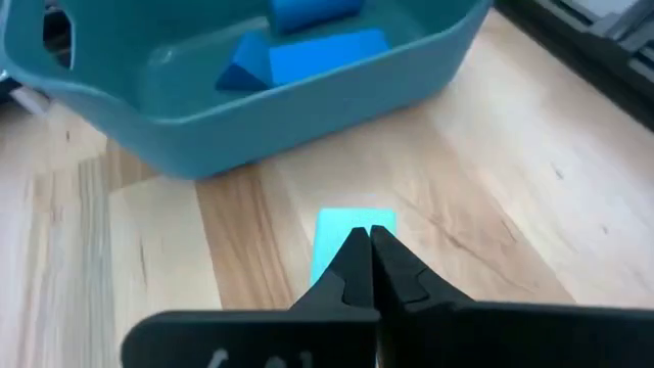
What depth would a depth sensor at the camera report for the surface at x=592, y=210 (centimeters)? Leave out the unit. 12.4
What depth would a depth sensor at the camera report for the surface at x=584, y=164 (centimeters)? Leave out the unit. 13.3
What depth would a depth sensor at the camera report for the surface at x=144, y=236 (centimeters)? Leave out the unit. 13.3
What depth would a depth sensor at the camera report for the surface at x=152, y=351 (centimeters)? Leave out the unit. 3.5
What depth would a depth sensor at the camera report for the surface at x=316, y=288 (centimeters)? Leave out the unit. 6.5
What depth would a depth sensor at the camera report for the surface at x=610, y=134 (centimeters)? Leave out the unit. 13.9
